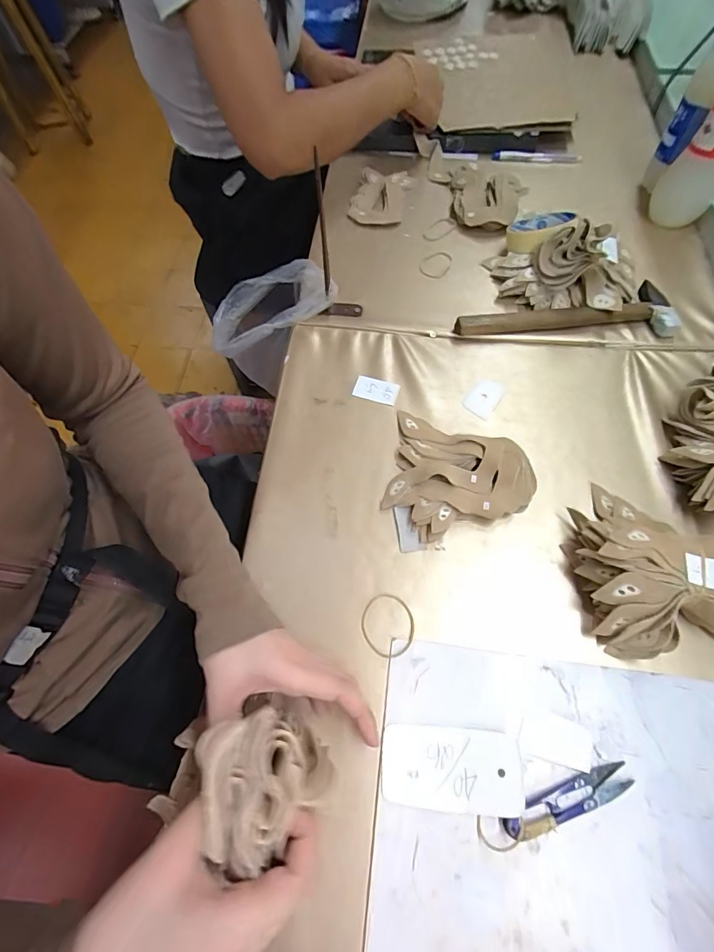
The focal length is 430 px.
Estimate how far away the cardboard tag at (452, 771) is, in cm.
32.4
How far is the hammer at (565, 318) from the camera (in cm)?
52.5
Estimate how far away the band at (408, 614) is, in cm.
37.5
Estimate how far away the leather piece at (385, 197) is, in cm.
65.0
